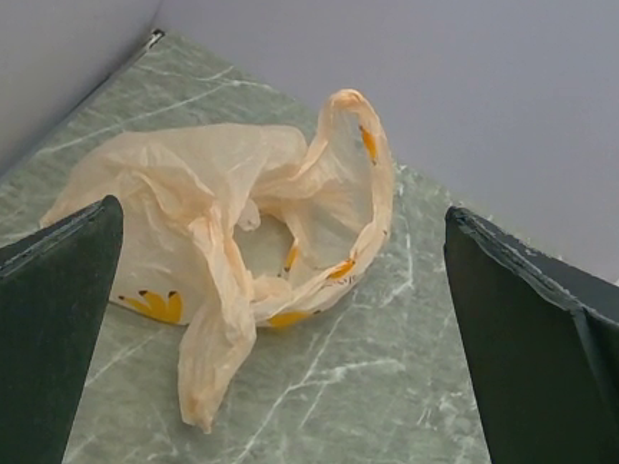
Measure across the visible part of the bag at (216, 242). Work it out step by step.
Actual span ~ 31.2 cm
Endpoints: (127, 307), (380, 126)
Apparent span = sqrt((380 - 127)**2 + (307 - 126)**2) = 311 px
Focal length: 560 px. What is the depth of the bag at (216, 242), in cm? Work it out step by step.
Depth = focal length * actual span / apparent span = 560 * 31.2 / 311 = 56.2 cm
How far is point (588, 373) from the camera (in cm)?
7.5
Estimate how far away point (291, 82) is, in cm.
91.9
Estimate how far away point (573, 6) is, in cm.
77.4
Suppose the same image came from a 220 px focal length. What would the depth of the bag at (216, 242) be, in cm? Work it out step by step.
Depth = focal length * actual span / apparent span = 220 * 31.2 / 311 = 22.1 cm
